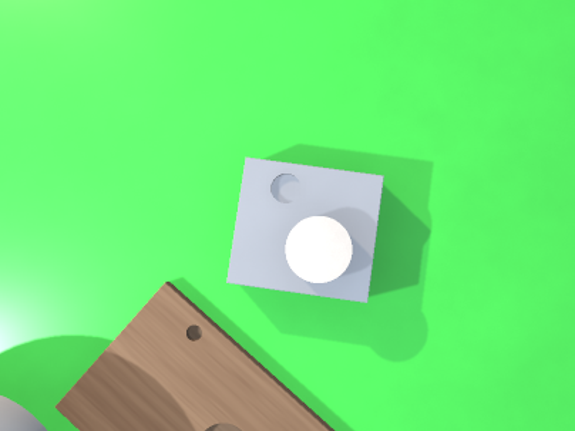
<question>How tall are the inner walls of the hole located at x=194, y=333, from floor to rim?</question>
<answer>0.6 cm</answer>
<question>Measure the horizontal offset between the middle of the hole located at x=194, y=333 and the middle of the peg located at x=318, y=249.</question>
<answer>10.0 cm</answer>
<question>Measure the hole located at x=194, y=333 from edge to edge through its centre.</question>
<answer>1.1 cm</answer>
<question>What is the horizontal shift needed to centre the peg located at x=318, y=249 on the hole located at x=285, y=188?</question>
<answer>4.4 cm</answer>
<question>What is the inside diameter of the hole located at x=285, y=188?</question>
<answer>1.9 cm</answer>
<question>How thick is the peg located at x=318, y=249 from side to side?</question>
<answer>4.1 cm</answer>
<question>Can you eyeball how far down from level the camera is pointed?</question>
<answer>84 degrees</answer>
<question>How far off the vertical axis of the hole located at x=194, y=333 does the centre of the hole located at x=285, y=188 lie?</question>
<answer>11.3 cm</answer>
